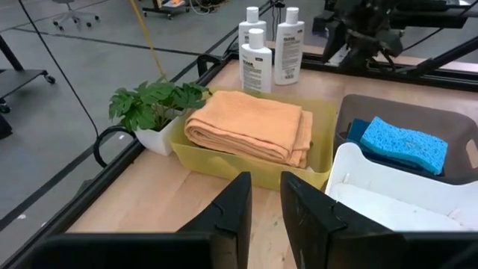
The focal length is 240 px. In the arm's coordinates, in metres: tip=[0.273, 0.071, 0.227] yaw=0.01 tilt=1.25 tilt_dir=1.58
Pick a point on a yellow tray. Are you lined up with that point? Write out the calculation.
Yellow tray: pixel (196, 156)
Going straight down, the gripper lands: below the picture
Error right in the picture ≈ -0.086 m
Error up in the picture ≈ 0.211 m
Picture right, in the arm's axes = (cos(yaw), sin(yaw)) = (cos(0.01), sin(0.01)) = (1.000, 0.010)
Picture up, in the arm's axes = (-sin(yaw), cos(yaw)) = (-0.010, 1.000)
Move = error right · picture right + error up · picture up = -0.086 · (1.000, 0.010) + 0.211 · (-0.010, 1.000) = (-0.088, 0.210) m
Target = tip + move = (0.273, 0.071) + (-0.088, 0.210) = (0.185, 0.281) m
Length of the move = √((-0.088)² + 0.210²) = 0.228 m
Lined up (within 0.02 m)? 0.228 ≥ 0.02, so no
